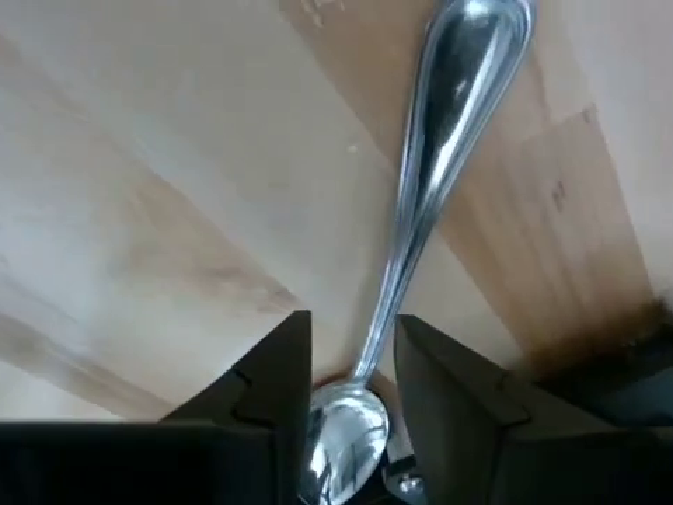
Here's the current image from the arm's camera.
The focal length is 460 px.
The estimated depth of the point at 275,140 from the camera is 100 millimeters.
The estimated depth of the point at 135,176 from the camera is 102 millimeters.
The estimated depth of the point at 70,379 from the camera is 146 millimeters.
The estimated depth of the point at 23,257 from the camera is 112 millimeters.
